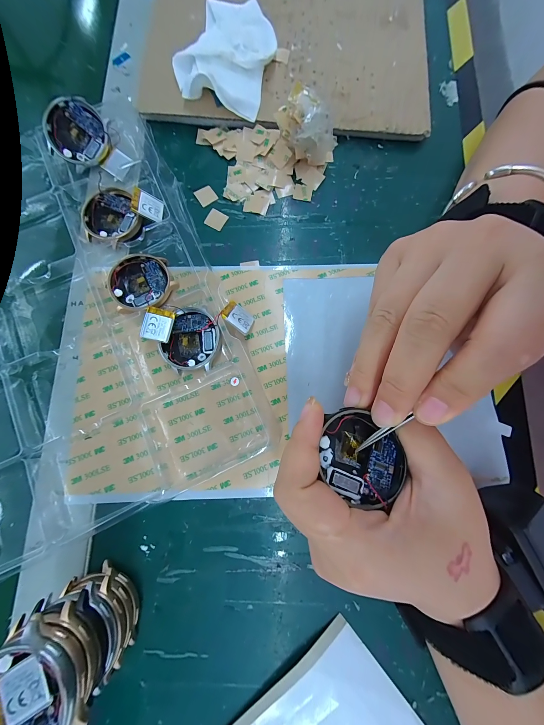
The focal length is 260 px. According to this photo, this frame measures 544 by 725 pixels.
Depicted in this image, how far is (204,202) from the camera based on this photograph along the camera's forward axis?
8.58 inches

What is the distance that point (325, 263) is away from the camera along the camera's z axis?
210 millimetres

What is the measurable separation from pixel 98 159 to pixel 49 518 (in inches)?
10.64

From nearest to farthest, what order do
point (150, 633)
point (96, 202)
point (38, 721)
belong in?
point (38, 721) → point (150, 633) → point (96, 202)

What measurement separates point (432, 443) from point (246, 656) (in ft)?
0.571

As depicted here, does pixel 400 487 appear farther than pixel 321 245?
No

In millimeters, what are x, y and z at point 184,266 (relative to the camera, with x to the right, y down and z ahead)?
(-69, -76, 206)

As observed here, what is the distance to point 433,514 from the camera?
0.359 feet

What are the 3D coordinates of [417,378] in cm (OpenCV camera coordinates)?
(5.9, 0.6, 10.6)

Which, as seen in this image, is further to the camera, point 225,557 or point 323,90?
point 323,90

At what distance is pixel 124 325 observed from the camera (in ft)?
0.642

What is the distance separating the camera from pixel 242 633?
163 mm

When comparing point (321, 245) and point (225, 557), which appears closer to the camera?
point (225, 557)

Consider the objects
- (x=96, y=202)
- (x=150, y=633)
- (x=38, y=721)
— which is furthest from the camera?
(x=96, y=202)

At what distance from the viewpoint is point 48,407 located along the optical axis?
0.185 m

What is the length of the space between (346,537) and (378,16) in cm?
41.2

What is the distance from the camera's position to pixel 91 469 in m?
0.177

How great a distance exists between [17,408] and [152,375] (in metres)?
0.095

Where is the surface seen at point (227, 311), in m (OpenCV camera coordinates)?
(-0.031, -0.036, 0.184)

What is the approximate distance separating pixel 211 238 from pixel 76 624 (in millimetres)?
244

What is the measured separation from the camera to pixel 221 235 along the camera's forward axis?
0.700ft

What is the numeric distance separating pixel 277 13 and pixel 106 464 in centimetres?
41.3

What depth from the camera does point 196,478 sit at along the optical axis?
177 millimetres
